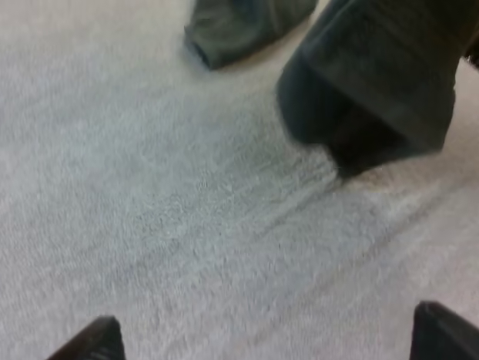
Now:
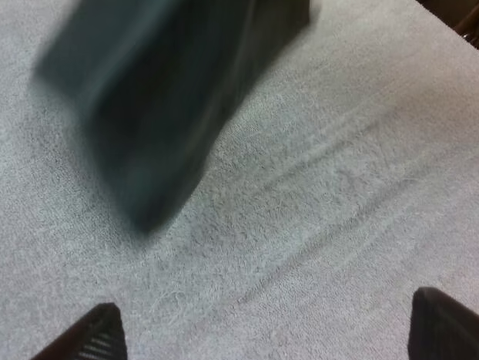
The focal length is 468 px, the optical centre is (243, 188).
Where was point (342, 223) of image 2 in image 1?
[354, 259]
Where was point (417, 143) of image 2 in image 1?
[429, 175]
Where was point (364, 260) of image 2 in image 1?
[377, 297]
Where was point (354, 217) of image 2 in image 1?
[366, 251]
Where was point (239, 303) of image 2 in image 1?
[250, 344]
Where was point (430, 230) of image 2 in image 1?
[444, 266]
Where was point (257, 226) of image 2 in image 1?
[267, 262]
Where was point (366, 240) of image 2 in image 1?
[378, 276]
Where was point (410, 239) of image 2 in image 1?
[423, 275]
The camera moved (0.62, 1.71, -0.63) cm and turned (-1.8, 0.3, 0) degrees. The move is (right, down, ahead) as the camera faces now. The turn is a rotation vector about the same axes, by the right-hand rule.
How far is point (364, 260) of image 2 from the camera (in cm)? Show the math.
Same point in image 1: (377, 297)
Lens distortion: small
With the camera's turn undone = (377, 297) rotated by (1.8, -0.3, 0) degrees = (373, 281)
Shift in y = 281 - 260 = 21 px
Pixels from centre = 281 - 188 = 93 px
Depth = (focal length × move down - pixels from centre × move ahead) / shift = (468 × 1.71 - 93 × (-0.63)) / 21 = (800.28 - (-58.59)) / 21 = 858.87 / 21 = 40.9 cm
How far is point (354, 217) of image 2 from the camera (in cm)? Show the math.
Same point in image 1: (366, 251)
Lens distortion: small
With the camera's turn undone = (366, 251) rotated by (1.8, -0.3, 0) degrees = (363, 236)
Shift in y = 236 - 217 = 19 px
Pixels from centre = 236 - 188 = 48 px
Depth = (focal length × move down - pixels from centre × move ahead) / shift = (468 × 1.71 - 48 × (-0.63)) / 19 = (800.28 - (-30.24)) / 19 = 830.52 / 19 = 43.7 cm
